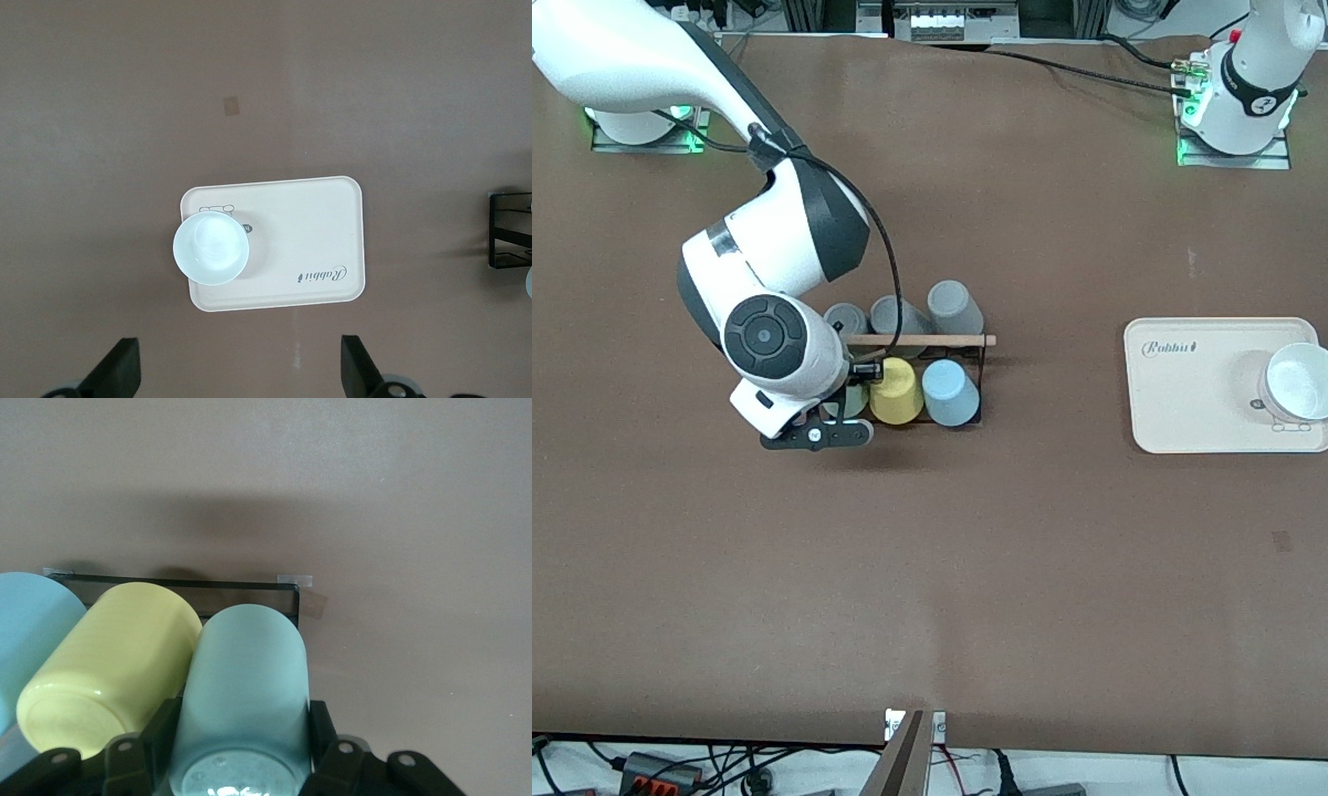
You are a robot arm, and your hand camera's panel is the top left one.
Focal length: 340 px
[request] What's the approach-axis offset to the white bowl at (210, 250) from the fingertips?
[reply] 40.8cm
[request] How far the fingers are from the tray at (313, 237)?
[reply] 43.4cm
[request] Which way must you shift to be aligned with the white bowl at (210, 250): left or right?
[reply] left
